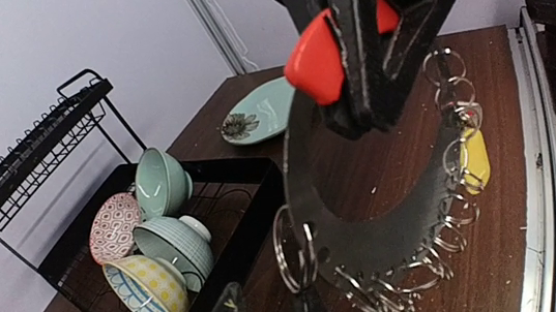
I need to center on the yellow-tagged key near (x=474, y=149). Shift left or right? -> right
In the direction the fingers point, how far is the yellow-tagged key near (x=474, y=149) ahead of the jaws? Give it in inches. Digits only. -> 3.4
